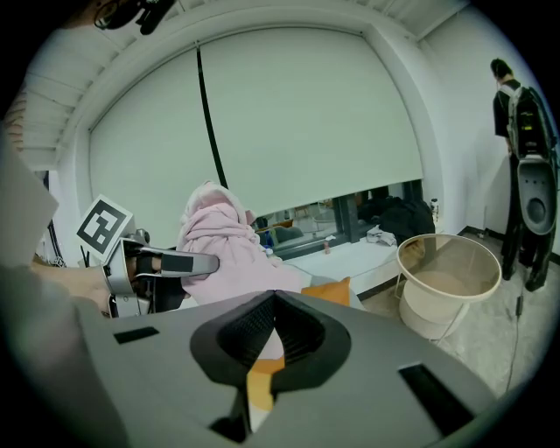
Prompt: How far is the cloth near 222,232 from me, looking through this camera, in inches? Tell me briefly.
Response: Depth: 7.8 inches.

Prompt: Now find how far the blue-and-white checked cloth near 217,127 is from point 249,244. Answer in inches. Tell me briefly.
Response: This image doesn't seem to have a blue-and-white checked cloth in it.

